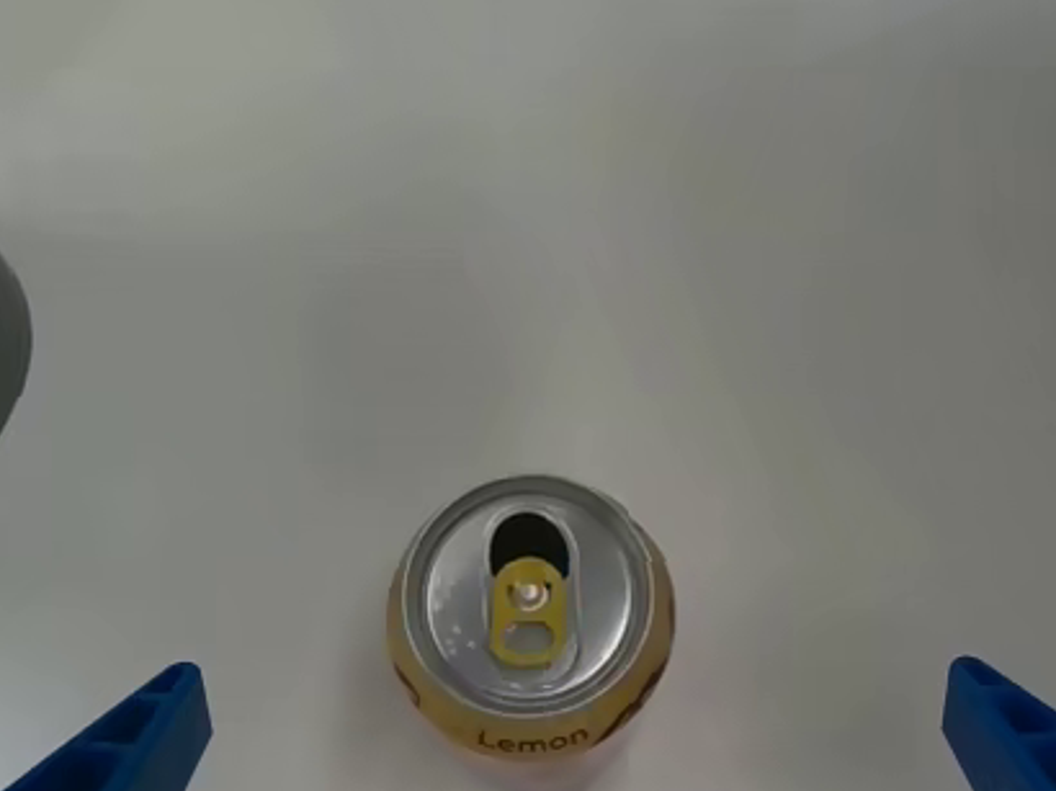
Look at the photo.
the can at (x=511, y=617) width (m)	0.063
